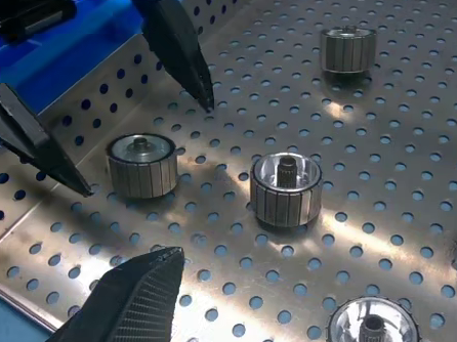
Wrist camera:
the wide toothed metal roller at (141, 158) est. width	3.6 cm
